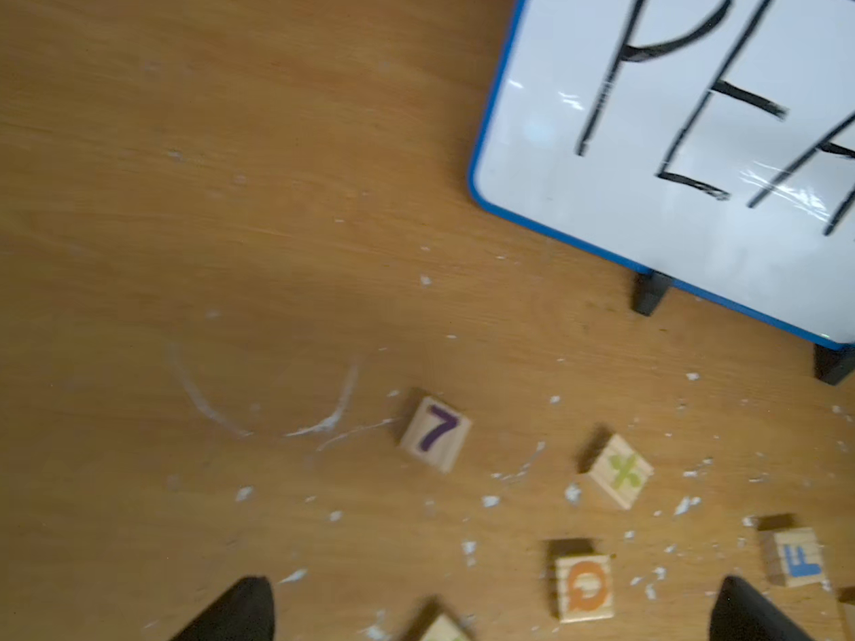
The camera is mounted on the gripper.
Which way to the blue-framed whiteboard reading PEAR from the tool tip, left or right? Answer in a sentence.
The lateral correction needed for the blue-framed whiteboard reading PEAR is to the right.

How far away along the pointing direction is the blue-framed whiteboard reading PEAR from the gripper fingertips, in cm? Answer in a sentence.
In the pointing direction, the distance still to close between the jaws and the blue-framed whiteboard reading PEAR is 20.2 centimetres.

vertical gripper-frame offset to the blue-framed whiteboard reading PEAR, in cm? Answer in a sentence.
In the tool frame, the up-or-down offset from the tool line to the blue-framed whiteboard reading PEAR is 7.8 centimetres up.

